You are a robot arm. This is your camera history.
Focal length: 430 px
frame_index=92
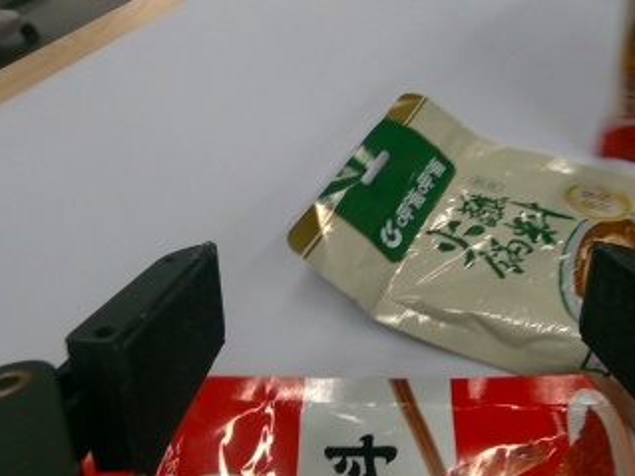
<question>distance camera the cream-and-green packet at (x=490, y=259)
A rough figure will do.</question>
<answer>About 0.19 meters.</answer>
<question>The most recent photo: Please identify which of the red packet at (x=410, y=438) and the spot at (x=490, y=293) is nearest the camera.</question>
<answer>the red packet at (x=410, y=438)</answer>
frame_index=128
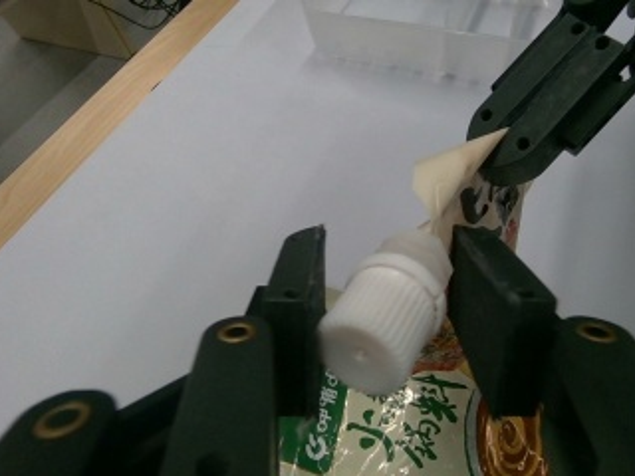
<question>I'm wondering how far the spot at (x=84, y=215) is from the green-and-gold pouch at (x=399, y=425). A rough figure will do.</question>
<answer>Approximately 0.28 meters.</answer>
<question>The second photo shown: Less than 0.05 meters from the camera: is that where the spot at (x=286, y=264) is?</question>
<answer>no</answer>
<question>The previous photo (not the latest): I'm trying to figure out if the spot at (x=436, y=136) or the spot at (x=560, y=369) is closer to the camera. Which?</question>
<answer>The spot at (x=560, y=369), it seems.</answer>
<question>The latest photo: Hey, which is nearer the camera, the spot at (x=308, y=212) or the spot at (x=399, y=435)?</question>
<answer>The spot at (x=399, y=435) is closest.</answer>
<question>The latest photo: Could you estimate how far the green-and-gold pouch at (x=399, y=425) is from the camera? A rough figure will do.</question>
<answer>Maybe 0.22 meters.</answer>
